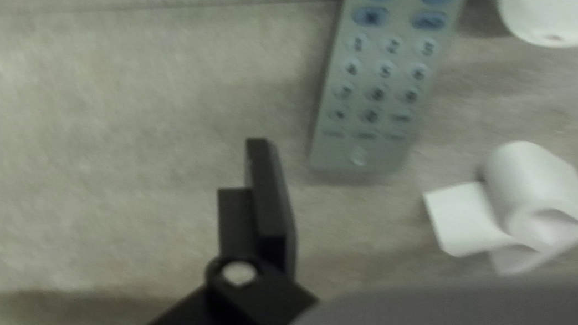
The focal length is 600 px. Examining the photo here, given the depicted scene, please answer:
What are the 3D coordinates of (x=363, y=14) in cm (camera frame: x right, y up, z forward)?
(2.9, 5.8, 23.8)

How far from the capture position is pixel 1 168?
317 mm

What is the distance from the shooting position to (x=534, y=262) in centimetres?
34.7

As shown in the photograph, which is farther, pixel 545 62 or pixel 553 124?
pixel 553 124

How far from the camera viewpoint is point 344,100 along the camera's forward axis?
0.266 meters

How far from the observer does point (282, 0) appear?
0.257 m

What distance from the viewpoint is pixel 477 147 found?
0.336 metres

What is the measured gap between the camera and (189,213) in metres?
0.359

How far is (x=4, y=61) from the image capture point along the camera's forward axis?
0.872 feet

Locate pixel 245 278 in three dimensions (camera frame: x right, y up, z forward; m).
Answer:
(-0.008, -0.020, 0.105)

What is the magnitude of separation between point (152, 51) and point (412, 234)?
20.9cm

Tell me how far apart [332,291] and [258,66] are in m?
0.213

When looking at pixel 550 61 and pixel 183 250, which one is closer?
pixel 550 61

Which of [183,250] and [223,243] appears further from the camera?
[183,250]

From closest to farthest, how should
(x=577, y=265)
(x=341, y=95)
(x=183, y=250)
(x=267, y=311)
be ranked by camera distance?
(x=267, y=311)
(x=341, y=95)
(x=183, y=250)
(x=577, y=265)

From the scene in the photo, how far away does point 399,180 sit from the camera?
351mm

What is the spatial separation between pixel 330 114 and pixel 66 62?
0.124m

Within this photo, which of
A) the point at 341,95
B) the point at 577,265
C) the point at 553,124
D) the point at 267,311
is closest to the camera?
the point at 267,311

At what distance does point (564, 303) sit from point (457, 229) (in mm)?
264

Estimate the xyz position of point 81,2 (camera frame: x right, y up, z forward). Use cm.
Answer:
(-8.9, 6.9, 24.8)

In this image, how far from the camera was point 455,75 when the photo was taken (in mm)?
297

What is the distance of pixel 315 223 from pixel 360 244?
1.54 inches
